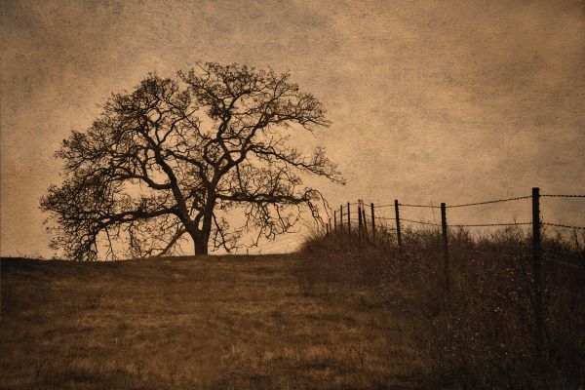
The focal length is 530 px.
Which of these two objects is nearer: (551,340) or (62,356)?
(551,340)

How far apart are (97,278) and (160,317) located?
14.7ft

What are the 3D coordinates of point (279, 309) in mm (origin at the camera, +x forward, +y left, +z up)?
(10000, 247, -2153)

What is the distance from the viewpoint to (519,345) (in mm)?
5945

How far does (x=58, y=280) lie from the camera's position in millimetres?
12250

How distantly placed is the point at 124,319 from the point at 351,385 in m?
5.09

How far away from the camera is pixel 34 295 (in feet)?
34.9

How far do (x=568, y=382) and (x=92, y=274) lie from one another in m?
11.5

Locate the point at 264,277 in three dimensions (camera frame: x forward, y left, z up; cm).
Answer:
(1436, 75, -222)

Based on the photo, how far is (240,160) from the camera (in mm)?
22609

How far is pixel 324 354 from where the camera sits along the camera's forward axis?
22.5ft

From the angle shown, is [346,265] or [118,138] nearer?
[346,265]

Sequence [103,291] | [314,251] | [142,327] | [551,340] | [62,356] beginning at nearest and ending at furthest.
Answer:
[551,340], [62,356], [142,327], [103,291], [314,251]

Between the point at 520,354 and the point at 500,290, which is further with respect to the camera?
the point at 500,290

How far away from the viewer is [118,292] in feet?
38.6

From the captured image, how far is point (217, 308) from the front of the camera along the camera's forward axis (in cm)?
1016

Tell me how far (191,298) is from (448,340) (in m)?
6.19

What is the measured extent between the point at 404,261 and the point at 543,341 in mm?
6124

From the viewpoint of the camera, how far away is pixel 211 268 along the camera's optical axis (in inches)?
629

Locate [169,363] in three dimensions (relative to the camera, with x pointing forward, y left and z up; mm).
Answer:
(6812, 1579, -2153)

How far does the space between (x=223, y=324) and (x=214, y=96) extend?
14.8 meters

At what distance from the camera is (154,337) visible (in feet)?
26.6

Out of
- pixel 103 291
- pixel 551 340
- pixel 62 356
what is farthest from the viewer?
pixel 103 291
